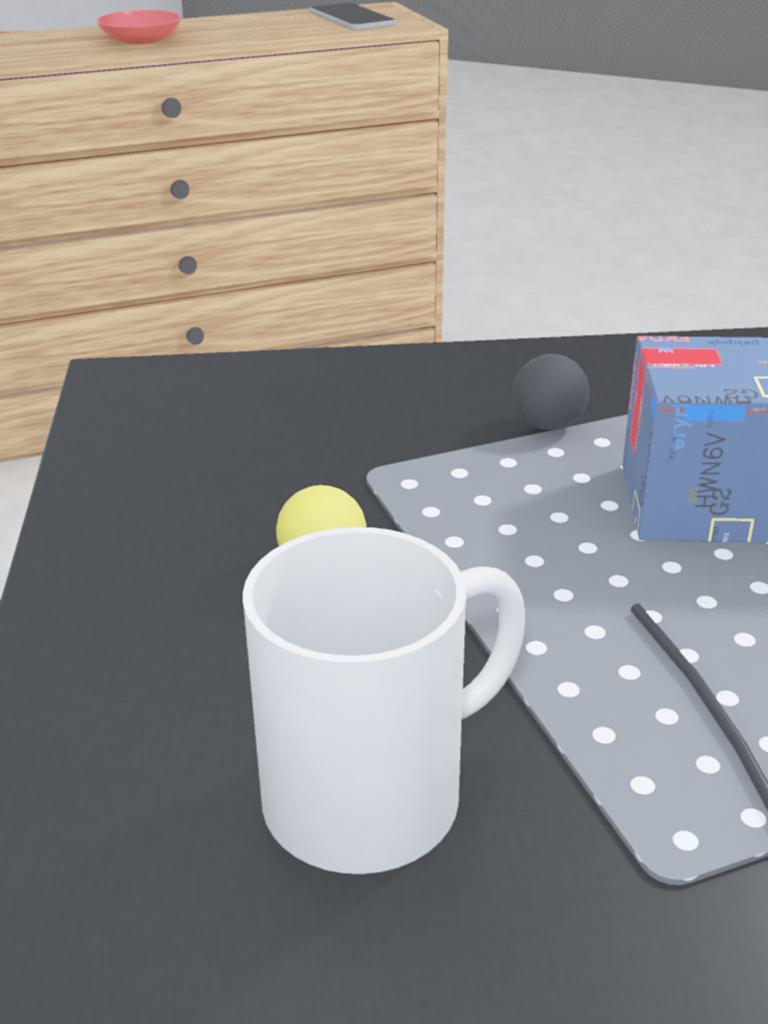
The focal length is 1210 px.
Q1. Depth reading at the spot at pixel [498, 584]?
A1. ~44.1 centimetres

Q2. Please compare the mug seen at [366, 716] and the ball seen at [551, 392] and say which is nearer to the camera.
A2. the mug

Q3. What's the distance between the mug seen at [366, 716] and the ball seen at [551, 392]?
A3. ~32.0 centimetres

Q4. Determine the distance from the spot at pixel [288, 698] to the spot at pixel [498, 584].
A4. ~9.3 centimetres

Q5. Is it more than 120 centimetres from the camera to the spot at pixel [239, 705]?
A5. no

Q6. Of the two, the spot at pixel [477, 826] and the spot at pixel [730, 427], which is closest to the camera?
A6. the spot at pixel [477, 826]

